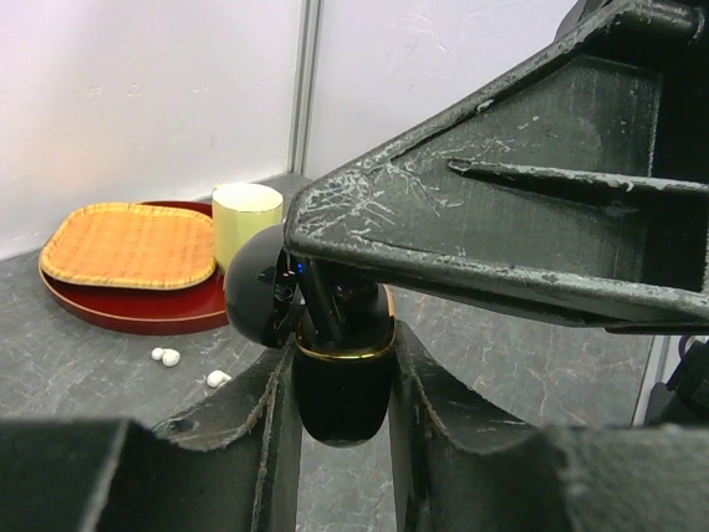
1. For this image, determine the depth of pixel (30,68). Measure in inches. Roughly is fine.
23
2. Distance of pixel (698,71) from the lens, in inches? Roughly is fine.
4
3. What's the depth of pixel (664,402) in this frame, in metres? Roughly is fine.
0.52
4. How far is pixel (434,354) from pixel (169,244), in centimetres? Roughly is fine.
38
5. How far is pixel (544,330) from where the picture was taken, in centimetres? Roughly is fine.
65
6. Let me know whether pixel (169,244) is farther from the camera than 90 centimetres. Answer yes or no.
No
